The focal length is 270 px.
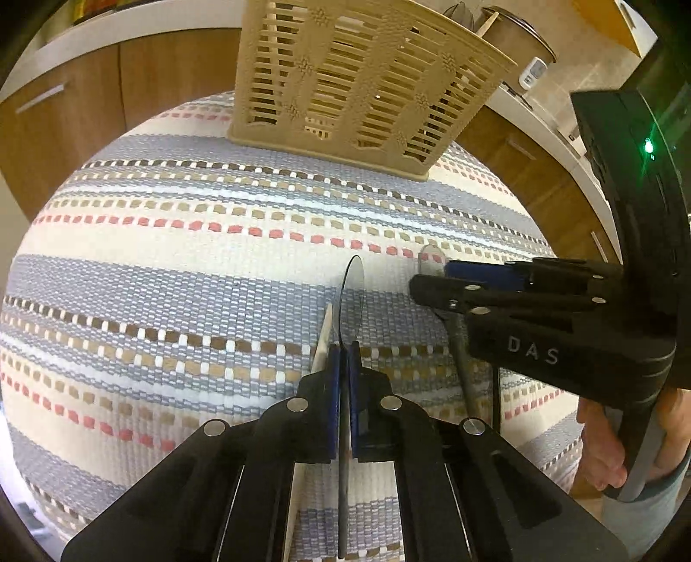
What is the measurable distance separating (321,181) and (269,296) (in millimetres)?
100

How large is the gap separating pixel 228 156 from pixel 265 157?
0.099 feet

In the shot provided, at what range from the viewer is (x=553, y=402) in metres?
0.179

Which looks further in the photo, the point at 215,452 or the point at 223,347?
the point at 223,347

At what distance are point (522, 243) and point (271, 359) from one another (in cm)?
28.6

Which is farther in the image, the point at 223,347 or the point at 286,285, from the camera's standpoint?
the point at 286,285

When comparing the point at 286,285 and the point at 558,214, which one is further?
the point at 558,214

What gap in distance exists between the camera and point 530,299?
0.291 ft

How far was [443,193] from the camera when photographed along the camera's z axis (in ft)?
0.777

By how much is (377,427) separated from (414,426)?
0.039ft

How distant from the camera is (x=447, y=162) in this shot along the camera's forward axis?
0.268 metres

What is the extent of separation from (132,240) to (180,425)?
11.2 cm

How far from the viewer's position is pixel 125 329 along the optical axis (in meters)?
0.105

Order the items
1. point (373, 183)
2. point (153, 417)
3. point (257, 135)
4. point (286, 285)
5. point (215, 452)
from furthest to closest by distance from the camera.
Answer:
point (373, 183), point (257, 135), point (286, 285), point (153, 417), point (215, 452)

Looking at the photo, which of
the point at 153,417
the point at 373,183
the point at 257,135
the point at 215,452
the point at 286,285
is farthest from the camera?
the point at 373,183

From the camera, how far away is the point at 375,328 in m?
0.153

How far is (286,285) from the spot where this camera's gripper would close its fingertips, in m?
0.051

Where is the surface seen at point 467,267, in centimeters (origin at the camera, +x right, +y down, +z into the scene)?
(8.2, -1.2, 16.6)

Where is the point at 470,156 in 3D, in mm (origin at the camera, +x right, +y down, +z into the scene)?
(169, -175, 299)

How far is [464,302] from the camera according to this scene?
0.118 m

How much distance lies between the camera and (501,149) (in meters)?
0.482

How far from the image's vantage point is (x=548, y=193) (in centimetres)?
62.5

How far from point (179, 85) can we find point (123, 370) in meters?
0.383

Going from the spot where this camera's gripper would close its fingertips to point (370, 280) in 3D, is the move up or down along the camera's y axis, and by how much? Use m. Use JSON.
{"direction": "up", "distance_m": 0.038}

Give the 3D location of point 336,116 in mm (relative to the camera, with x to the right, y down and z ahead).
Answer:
(-6, -123, 166)

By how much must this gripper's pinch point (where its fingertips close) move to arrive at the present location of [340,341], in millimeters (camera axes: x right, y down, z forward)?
(-2, -6, 5)

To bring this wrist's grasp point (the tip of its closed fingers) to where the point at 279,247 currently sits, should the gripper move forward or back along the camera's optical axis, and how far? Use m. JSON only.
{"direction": "forward", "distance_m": 0.025}
